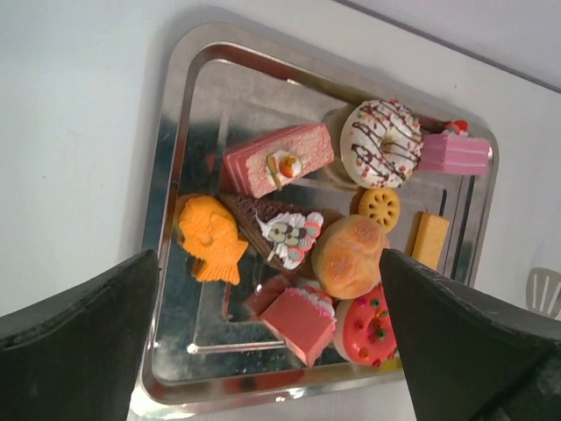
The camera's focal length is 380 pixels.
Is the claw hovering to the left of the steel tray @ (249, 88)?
no
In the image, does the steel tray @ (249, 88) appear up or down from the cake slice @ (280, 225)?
up
